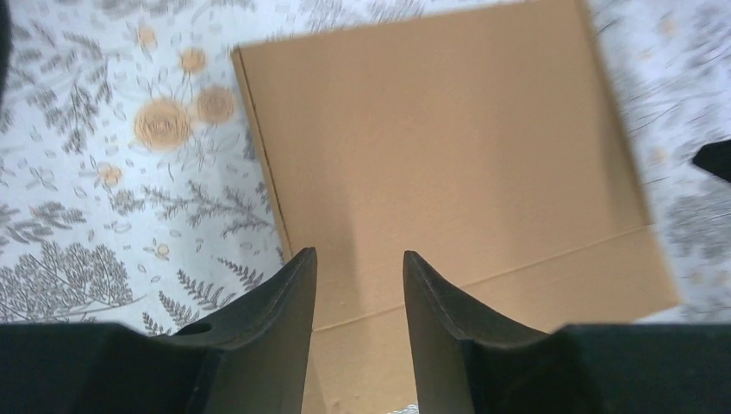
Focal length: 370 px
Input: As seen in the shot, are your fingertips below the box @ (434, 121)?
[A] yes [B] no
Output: A
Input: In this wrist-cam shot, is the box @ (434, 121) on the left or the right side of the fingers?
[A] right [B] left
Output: A
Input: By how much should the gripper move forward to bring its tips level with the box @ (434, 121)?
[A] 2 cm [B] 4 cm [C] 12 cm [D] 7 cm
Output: C
